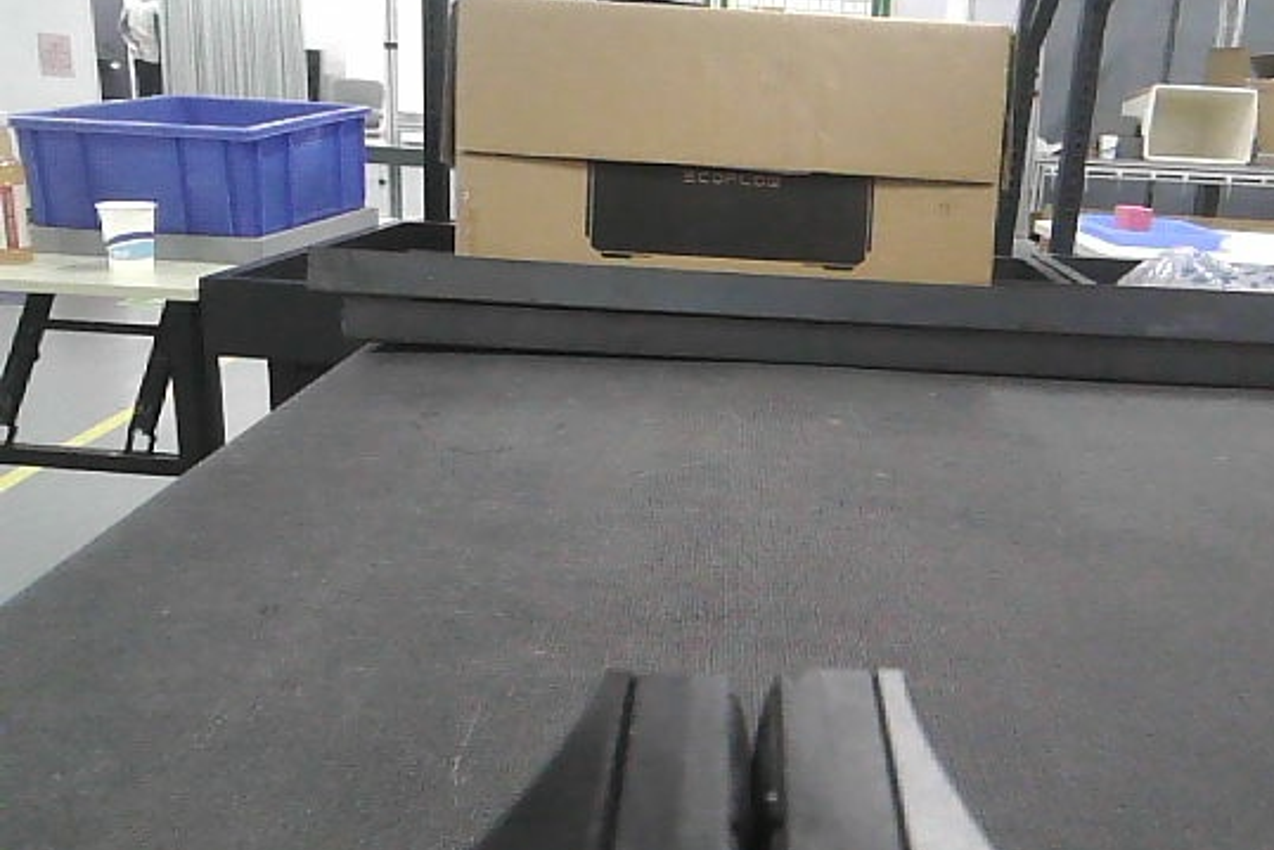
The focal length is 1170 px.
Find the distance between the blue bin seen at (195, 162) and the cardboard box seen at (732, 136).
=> Looks like 82.4 centimeters.
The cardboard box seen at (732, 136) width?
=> It measures about 21.3 centimeters.
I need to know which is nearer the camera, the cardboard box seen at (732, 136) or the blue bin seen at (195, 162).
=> Pretty sure it's the cardboard box.
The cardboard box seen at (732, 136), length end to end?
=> close to 44.0 centimeters
